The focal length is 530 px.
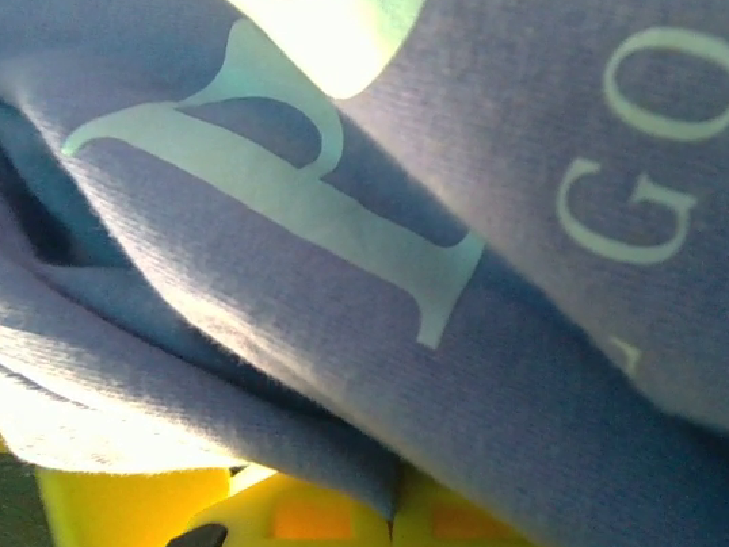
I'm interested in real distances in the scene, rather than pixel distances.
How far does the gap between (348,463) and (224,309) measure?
25mm

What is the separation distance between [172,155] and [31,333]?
0.030 meters

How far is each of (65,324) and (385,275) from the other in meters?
0.044

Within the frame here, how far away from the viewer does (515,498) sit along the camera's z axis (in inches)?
2.06

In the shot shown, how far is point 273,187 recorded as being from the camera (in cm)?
6.6

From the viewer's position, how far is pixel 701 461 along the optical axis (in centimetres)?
5.2

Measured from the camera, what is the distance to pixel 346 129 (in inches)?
2.68

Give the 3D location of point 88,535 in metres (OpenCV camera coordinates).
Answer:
(-0.055, 0.053, 0.108)

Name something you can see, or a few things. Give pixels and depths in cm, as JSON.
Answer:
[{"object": "cloth", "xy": [518, 383], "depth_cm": 5.5}]

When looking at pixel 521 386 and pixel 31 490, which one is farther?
pixel 31 490

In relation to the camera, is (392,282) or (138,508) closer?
(392,282)

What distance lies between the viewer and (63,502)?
4.22 inches

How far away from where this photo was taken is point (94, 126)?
7.3 centimetres

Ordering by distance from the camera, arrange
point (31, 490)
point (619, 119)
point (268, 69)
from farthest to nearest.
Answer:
point (31, 490), point (268, 69), point (619, 119)

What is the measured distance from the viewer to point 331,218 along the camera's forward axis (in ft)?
0.211

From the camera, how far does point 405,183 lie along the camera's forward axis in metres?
0.063

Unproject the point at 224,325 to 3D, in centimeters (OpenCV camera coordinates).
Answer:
(-1.6, 0.6, 6.2)
